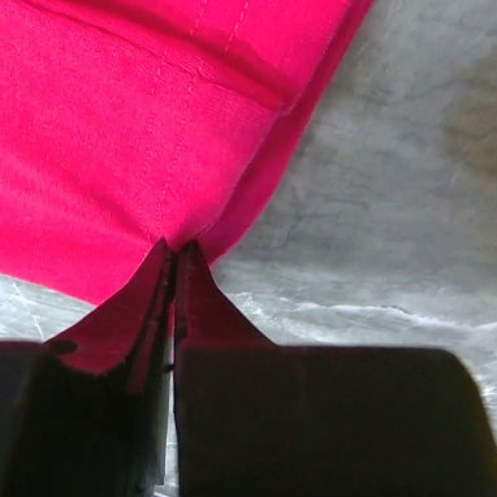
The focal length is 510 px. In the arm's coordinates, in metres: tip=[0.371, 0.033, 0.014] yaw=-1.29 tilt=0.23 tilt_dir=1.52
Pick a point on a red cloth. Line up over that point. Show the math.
Red cloth: at (34, 80)
Going straight down, the gripper lands at: (180, 244)
Gap right in the image ≈ -0.033 m
Gap up in the image ≈ 0.053 m
Image right, in the arm's axes = (cos(yaw), sin(yaw)) = (cos(-1.29), sin(-1.29)) = (0.277, -0.961)
Image up, in the arm's axes = (-sin(yaw), cos(yaw)) = (0.961, 0.277)
Move = gap right * image right + gap up * image up = -0.033 * (0.277, -0.961) + 0.053 * (0.961, 0.277) = (0.042, 0.046) m
New position = tip + move = (0.371, 0.033) + (0.042, 0.046) = (0.413, 0.079) m
Distance to move = sqrt(0.042^2 + 0.046^2) = 0.062 m
Lined up before moving (within 0.02 m)? 0.062 >= 0.02, so no
